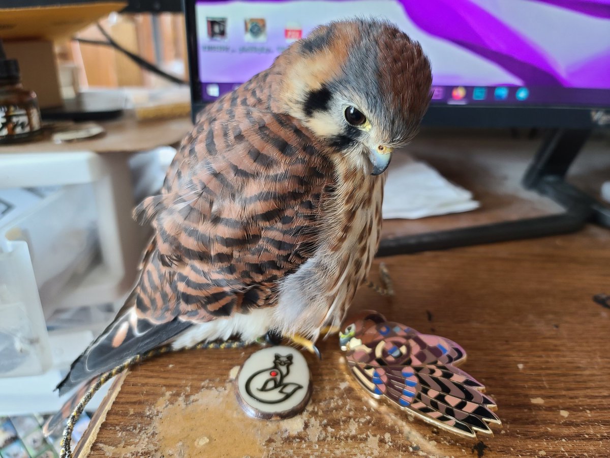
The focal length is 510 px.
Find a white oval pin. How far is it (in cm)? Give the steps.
Location: (274, 383)
Edges: (240, 403), (307, 364)
Size in the image = √((307 - 240)² + (403 - 364)²) = 78 px
Real size ≈ 3.1 cm
Distance = focal length × real size / size in the image = 510 × 3.1 / 78 = 20.3 cm
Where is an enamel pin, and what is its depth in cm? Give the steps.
Location: (417, 373)
Edges: (346, 327), (500, 424)
Size in the image = √((500 - 346)² + (424 - 327)²) = 182 px
Real size ≈ 7.3 cm
Distance = focal length × real size / size in the image = 510 × 7.3 / 182 = 20.5 cm
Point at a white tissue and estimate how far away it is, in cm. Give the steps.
Location: (421, 191)
Edges: (385, 182), (478, 205)
Size in the image = √((478 - 385)² + (205 - 182)²) = 96 px
Real size ≈ 6.5 cm
Distance = focal length × real size / size in the image = 510 × 6.5 / 96 = 34.5 cm
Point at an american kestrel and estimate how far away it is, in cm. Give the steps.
Location: (274, 199)
Edges: (64, 392), (405, 34)
Size in the image = √((405 - 64)² + (392 - 34)²) = 494 px
Real size ≈ 19.1 cm
Distance = focal length × real size / size in the image = 510 × 19.1 / 494 = 19.7 cm
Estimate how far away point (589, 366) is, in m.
0.222
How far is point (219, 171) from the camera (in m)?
0.197
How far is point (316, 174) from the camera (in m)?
0.192
